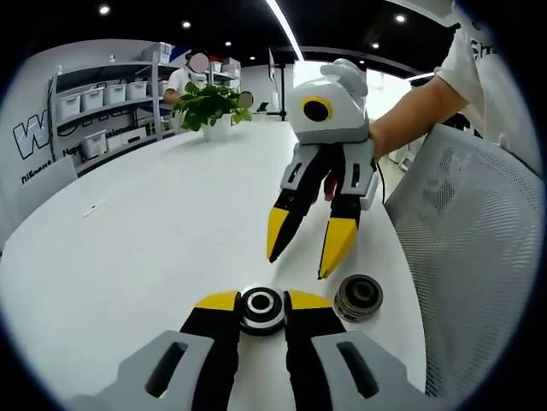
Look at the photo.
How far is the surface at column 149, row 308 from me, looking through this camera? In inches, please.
4.8 in
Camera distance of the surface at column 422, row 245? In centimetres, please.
18.6 cm
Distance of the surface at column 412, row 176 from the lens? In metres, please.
0.245 m
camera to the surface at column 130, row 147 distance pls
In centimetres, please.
177.1 cm
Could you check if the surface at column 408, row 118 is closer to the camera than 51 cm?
yes
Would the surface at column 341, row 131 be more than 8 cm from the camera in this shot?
yes
